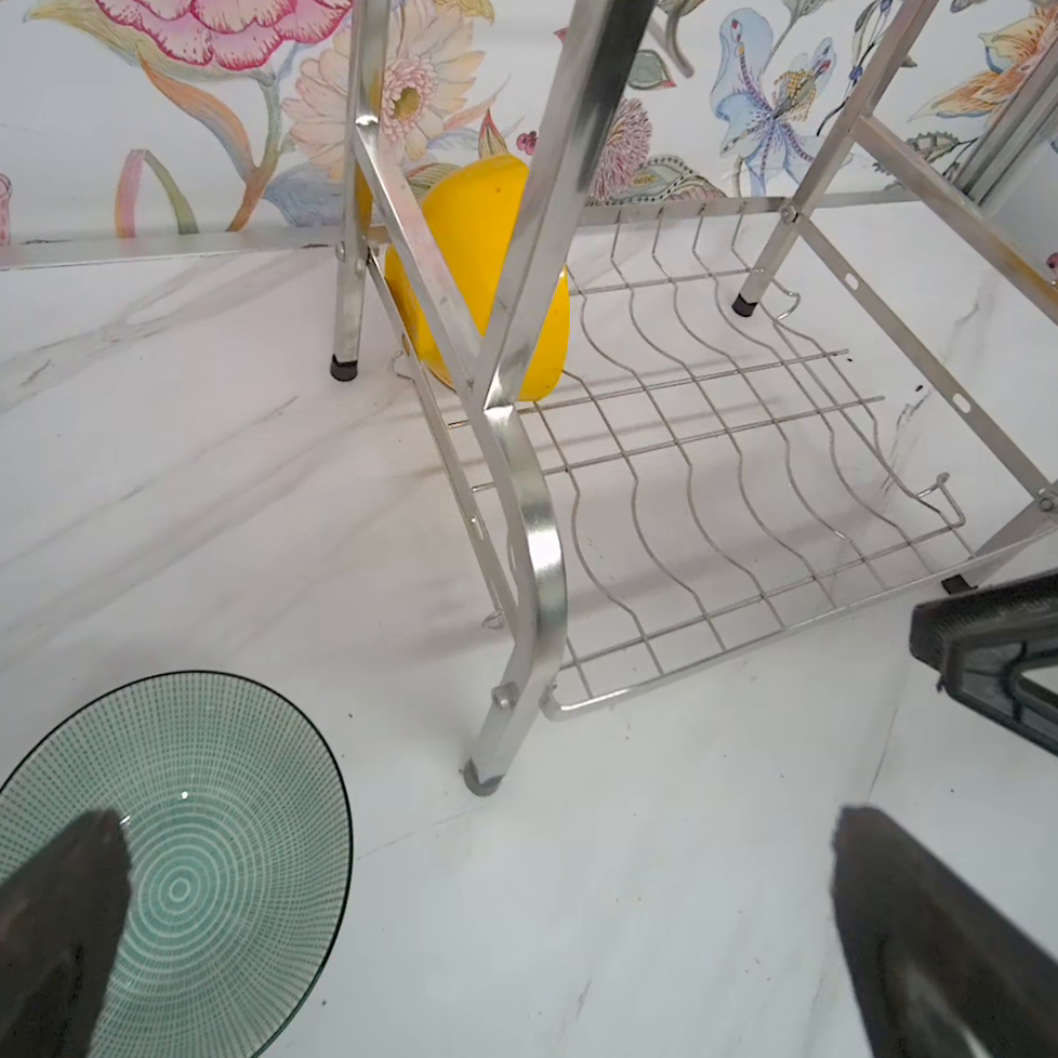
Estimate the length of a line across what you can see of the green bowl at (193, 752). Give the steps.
True size ≈ 11.3 cm
Edge pixels: (65, 720), (276, 1033)
Size in pixels = sqrt((276 - 65)^2 + (1033 - 720)^2) = 377 px
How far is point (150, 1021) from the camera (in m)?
0.23
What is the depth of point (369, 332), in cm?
46.1
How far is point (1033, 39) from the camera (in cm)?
68.9
